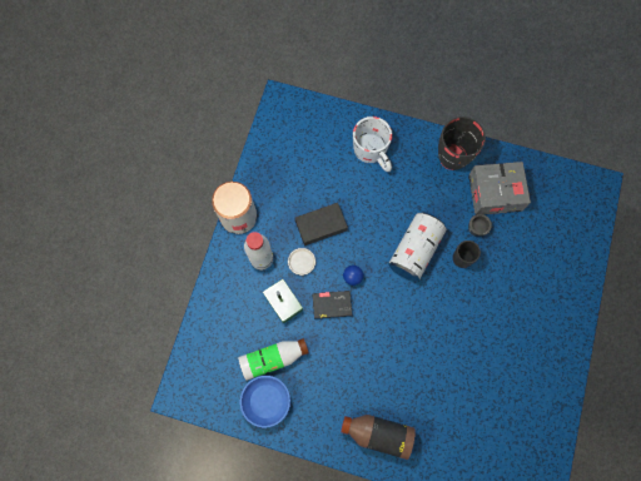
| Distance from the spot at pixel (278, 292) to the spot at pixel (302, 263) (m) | 0.11 |
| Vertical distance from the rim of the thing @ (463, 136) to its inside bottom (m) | 0.10 |
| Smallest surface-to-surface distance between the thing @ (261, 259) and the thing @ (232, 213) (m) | 0.04 |
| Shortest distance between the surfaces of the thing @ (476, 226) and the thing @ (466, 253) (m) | 0.03 |
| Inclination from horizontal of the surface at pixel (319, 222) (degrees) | 0 |
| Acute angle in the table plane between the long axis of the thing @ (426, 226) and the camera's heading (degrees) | 30 |
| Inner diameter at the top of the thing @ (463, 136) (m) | 0.08 |
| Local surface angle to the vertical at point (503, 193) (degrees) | 90 |
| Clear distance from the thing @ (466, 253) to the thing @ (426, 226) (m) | 0.03 |
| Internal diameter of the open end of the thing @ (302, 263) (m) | 0.05 |
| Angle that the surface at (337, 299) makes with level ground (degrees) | 0 |
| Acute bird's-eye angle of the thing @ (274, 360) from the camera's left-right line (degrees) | 20 |
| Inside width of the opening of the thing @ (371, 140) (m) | 0.07 |
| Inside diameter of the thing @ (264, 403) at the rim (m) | 0.09 |
